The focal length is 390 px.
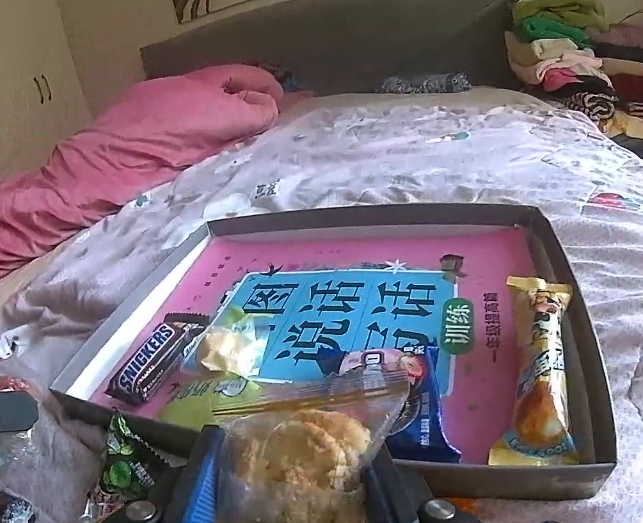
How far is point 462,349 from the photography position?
0.20m

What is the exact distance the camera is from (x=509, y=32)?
1538 mm

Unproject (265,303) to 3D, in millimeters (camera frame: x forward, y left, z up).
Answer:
(281, 41, -30)

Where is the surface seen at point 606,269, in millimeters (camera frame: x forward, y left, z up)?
(237, -212, 5)

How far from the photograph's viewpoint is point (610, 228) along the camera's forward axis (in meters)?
0.28

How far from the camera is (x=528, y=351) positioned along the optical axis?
15.9 cm

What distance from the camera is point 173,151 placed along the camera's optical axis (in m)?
0.79

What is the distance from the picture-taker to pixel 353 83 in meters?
1.88

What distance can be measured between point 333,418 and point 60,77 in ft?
10.32

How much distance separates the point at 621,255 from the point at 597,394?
0.17 m

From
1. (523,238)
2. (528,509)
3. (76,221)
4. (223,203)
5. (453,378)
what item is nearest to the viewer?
(528,509)

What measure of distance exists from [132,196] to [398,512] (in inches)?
30.59

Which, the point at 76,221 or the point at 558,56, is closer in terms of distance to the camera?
the point at 76,221

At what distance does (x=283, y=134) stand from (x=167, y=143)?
0.26 meters

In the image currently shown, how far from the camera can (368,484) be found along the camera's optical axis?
0.09m

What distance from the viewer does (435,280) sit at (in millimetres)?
264

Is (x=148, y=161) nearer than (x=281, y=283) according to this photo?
No
